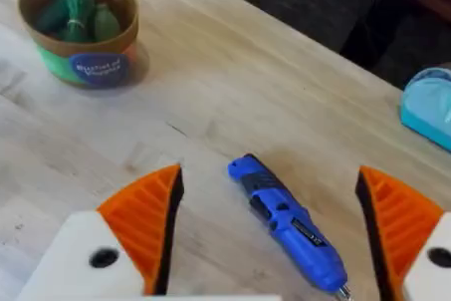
* **the screwdriver @ [288, 224] camera range:** 429 mm.
* **the screwdriver @ [288, 224] width:** 49 mm.
* **physical length of the screwdriver @ [288, 224]:** 225 mm.
